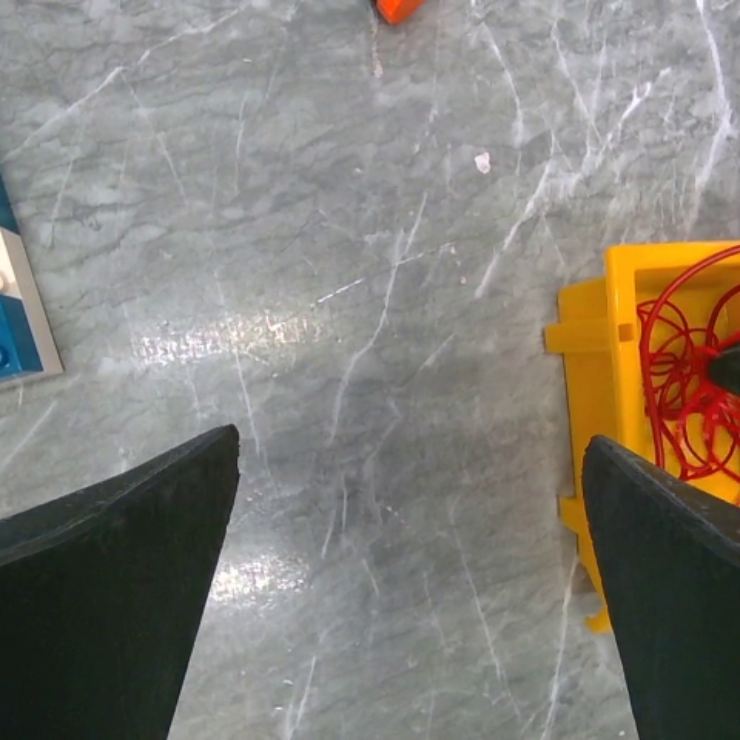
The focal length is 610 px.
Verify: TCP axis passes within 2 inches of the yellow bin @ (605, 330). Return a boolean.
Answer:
false
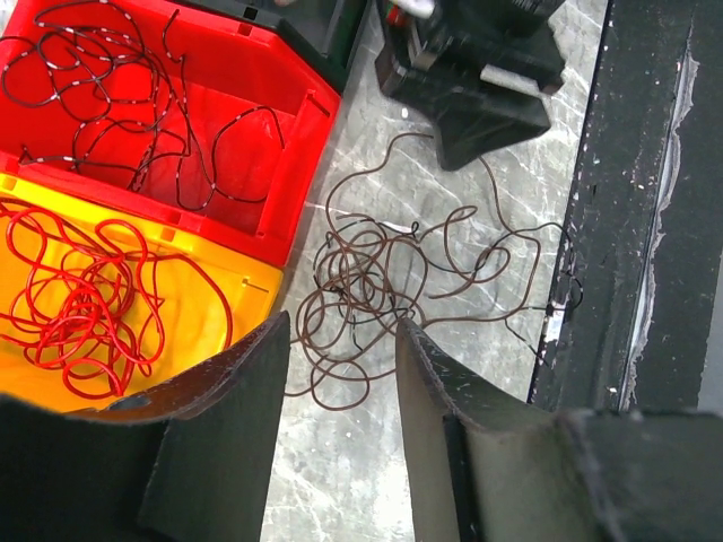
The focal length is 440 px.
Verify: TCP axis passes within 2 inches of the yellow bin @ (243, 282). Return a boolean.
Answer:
false
